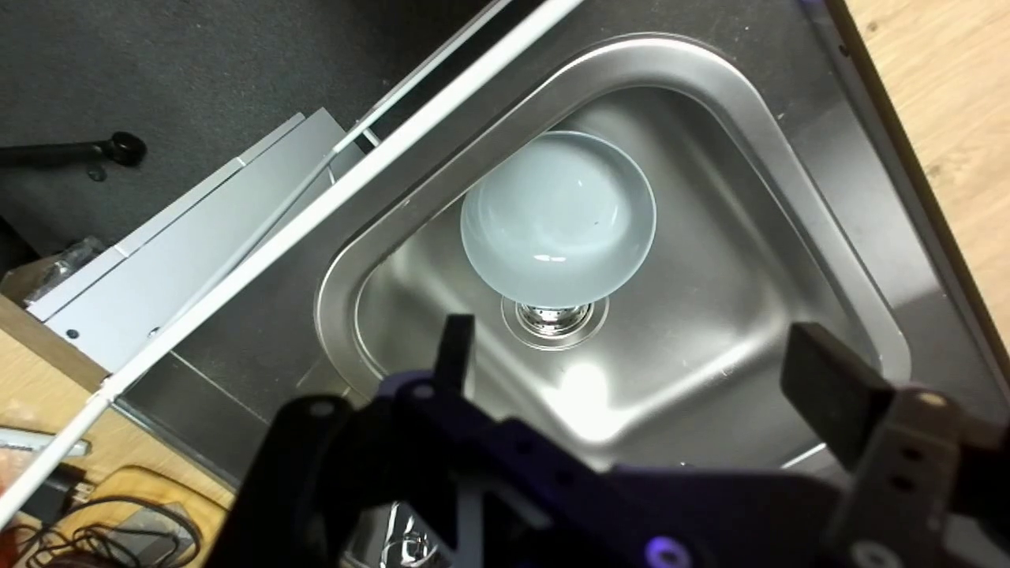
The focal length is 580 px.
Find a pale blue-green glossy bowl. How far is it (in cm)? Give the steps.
Location: (559, 221)
Opposite edges: (484, 282), (638, 166)
Size in the image = sqrt((638 - 484)^2 + (282 - 166)^2) = 193 px
Physical size: about 18.5 cm
Distance from the camera = focal length * physical size / size in the image = 580 * 18.5 / 193 = 55.6 cm
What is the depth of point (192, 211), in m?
0.914
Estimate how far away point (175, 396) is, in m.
0.458
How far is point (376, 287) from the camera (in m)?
0.499
